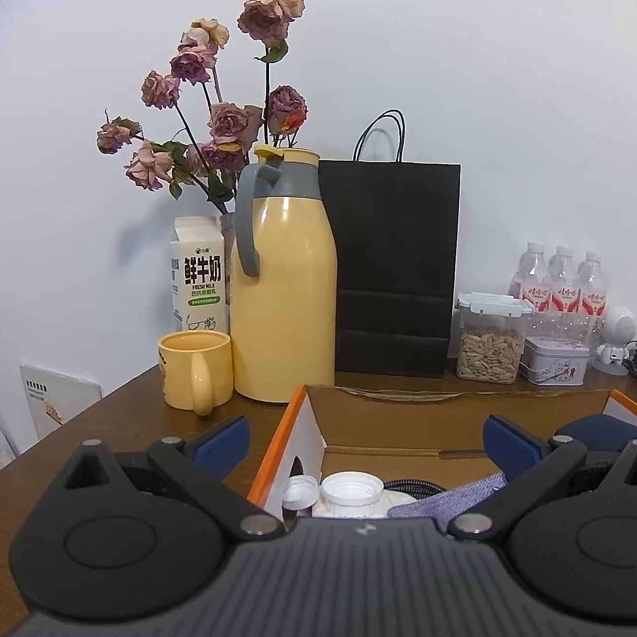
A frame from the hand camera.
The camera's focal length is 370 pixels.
Query: For the shortest reach from an image edge to the open cardboard box seen at (458,417), should the arm enter from the right or left edge?
[A] left
[B] right
Result: B
Query: Numbering them 1 and 2 from the left in this photo, which gets number 1, the seed jar or the smaller white-capped bottle seen at (299,493)?
[A] the smaller white-capped bottle
[B] the seed jar
Result: A
Query: From the camera's view, which of the two is not the rightmost: the yellow mug or the seed jar?
[A] the yellow mug
[B] the seed jar
Result: A
